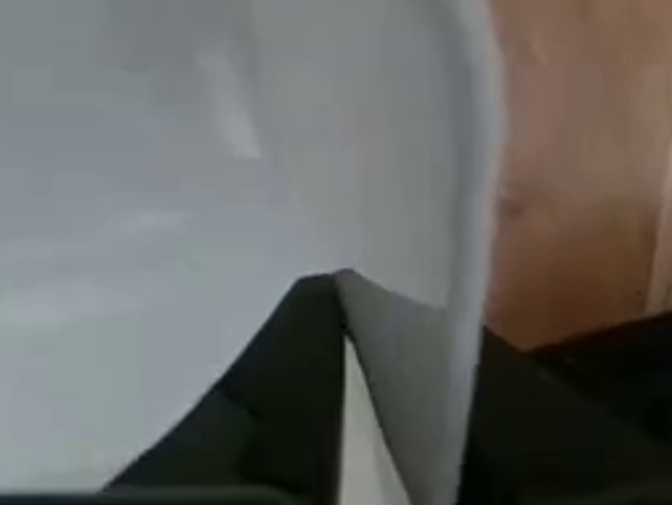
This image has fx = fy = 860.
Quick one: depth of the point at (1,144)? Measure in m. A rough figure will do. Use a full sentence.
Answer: Measured from the camera, the point at (1,144) is 0.13 meters away.
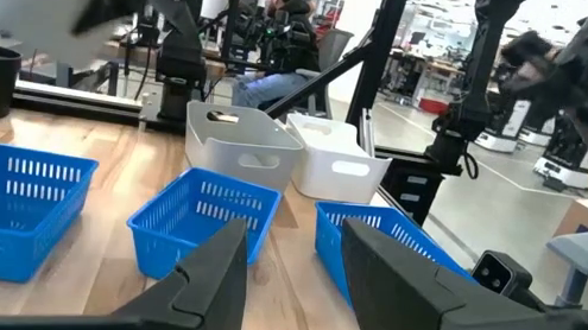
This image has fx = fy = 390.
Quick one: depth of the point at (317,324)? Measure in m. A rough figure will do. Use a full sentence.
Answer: Measured from the camera, the point at (317,324) is 0.34 meters away.
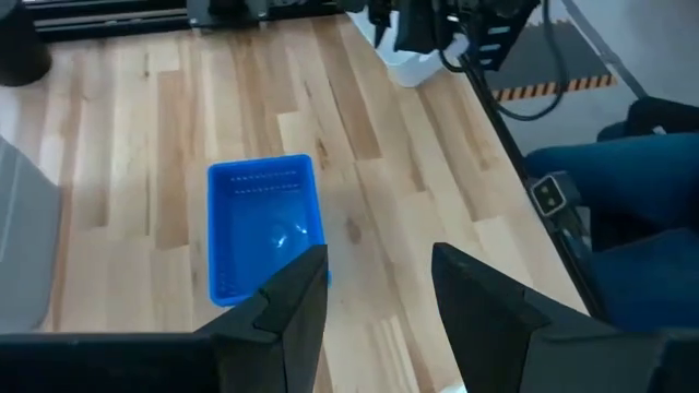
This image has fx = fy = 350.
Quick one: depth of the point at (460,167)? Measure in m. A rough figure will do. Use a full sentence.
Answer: Measured from the camera, the point at (460,167) is 0.50 meters away.
